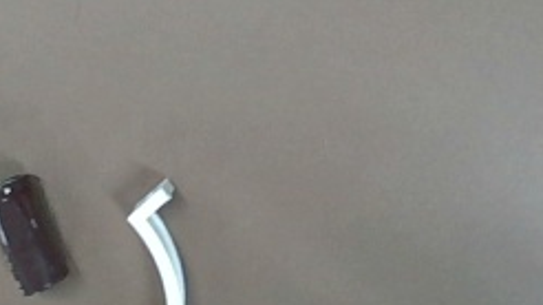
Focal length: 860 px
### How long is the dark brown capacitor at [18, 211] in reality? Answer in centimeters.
6.3 cm

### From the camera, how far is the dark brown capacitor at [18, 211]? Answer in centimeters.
46.6 cm

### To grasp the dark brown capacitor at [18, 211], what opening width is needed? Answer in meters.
0.031 m

